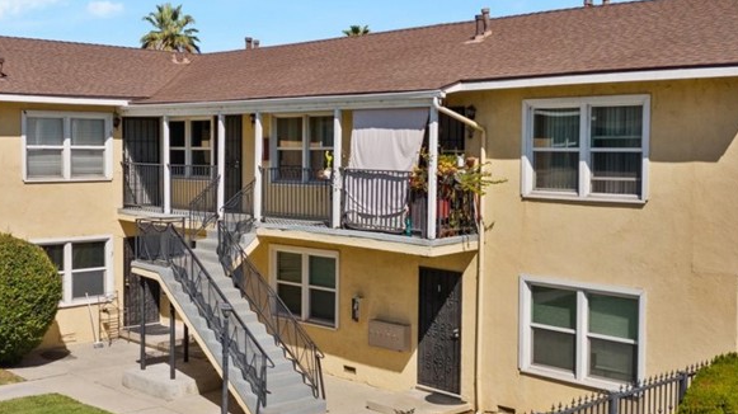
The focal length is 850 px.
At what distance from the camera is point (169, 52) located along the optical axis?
2406 centimetres

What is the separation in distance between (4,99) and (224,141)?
4.72 metres

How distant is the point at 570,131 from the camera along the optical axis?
1357 cm

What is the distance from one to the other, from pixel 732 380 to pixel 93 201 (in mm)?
14517

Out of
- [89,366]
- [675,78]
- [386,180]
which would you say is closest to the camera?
[675,78]

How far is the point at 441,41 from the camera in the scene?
57.6 feet

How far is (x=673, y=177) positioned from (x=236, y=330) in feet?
24.7

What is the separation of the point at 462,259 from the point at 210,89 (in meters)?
8.00

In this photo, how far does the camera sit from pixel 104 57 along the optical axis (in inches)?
872

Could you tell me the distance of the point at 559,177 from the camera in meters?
13.7

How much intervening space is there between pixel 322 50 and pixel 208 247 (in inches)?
222

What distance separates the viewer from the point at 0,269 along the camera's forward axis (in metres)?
16.7

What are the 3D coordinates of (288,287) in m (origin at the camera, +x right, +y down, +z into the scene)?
(-1.71, 1.72, 17.98)

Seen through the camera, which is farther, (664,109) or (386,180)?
(386,180)

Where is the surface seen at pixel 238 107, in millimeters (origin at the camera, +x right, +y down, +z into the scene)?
(-2652, -2017, 17018)

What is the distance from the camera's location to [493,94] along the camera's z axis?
14.3 m

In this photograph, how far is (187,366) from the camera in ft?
55.9

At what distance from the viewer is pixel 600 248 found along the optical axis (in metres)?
13.2

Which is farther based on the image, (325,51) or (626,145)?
(325,51)

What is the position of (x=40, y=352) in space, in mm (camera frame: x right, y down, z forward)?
(-7426, 3283, 18805)

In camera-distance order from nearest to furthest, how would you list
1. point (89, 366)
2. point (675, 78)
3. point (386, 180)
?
point (675, 78) < point (386, 180) < point (89, 366)

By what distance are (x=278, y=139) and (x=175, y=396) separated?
19.7 feet
